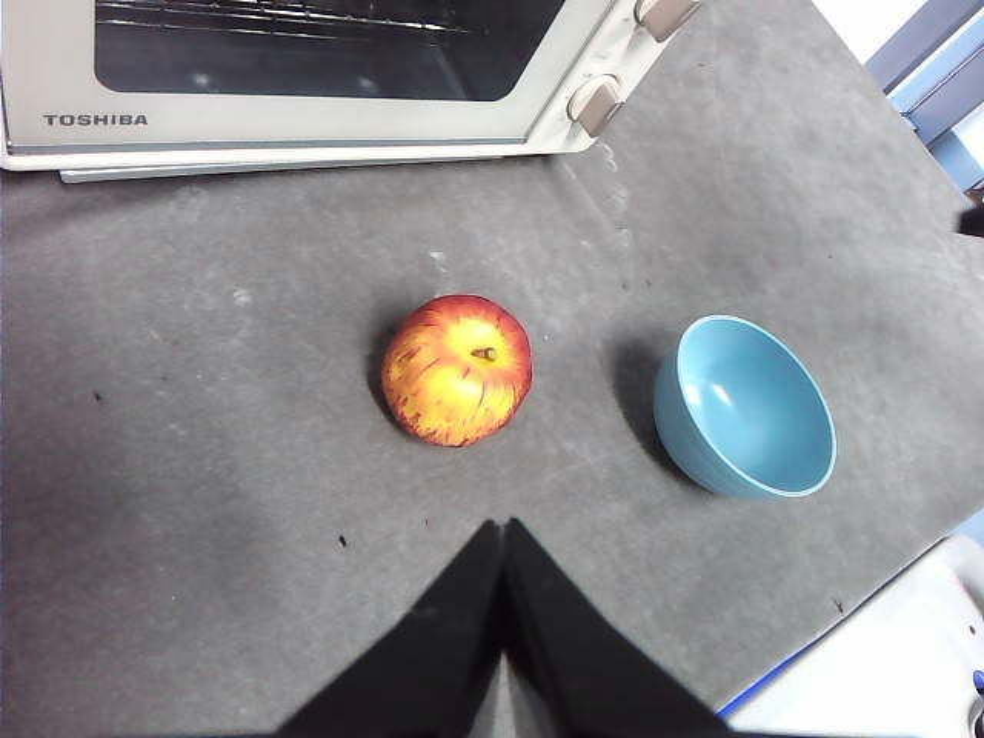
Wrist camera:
How wide do my fingers need to spread to hold the apple at (457, 371)? Use a full sentence.
The apple at (457, 371) is roughly 2.8 in across.
Edge to edge, how wide is the bowl at (746, 406)? Use a full sentence.
The bowl at (746, 406) is roughly 4.5 in across.
Which is closer to the camera if you compare the apple at (457, 371) and the bowl at (746, 406)? Use a full sentence.
Between the bowl at (746, 406) and the apple at (457, 371), the nearer to the camera turns out to be the apple.
